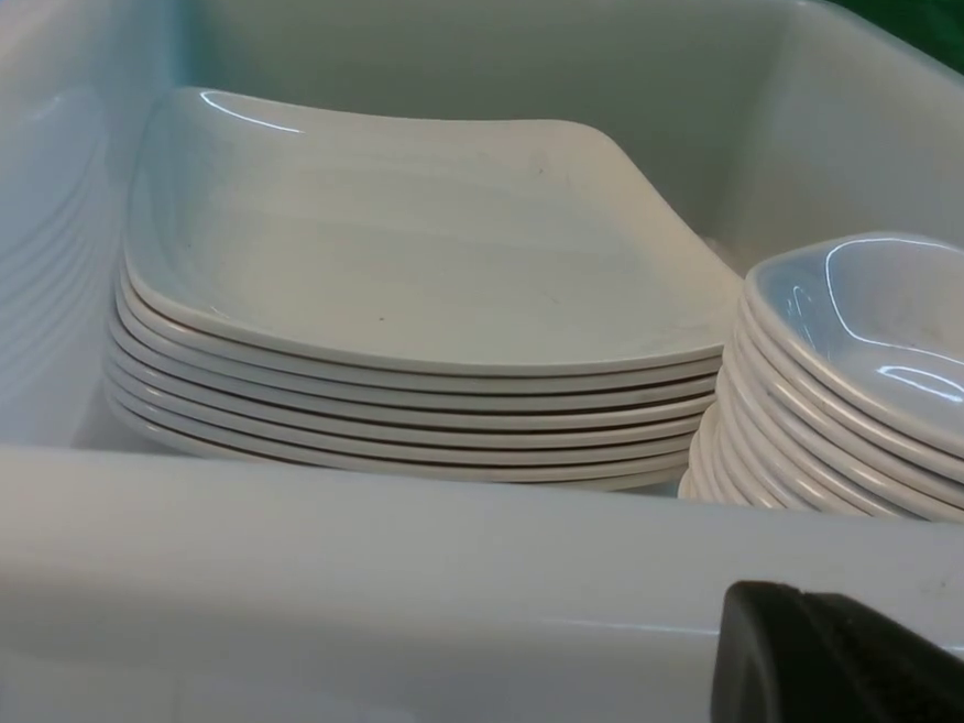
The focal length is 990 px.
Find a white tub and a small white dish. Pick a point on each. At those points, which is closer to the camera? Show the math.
White tub: at (73, 613), depth ≈ 13.3 cm
Small white dish: at (445, 247), depth ≈ 41.8 cm
Comparison: 13.3 < 41.8
Closer: white tub
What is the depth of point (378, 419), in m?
0.316
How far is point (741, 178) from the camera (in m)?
0.569
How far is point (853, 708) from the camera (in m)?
0.089
